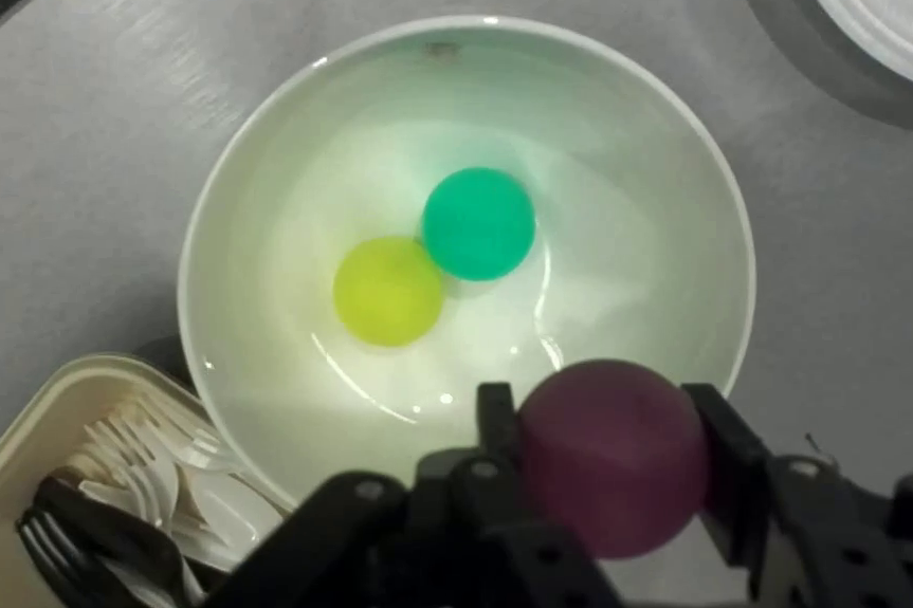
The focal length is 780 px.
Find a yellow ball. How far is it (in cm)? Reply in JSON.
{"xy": [388, 291], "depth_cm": 27.1}
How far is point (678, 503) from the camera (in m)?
0.143
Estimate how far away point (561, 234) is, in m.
0.290
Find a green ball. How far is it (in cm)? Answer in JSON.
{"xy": [479, 225], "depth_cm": 26.2}
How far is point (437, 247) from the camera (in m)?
0.264
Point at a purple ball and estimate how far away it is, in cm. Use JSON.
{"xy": [612, 467], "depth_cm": 14.0}
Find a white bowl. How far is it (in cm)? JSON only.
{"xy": [636, 257], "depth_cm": 27.9}
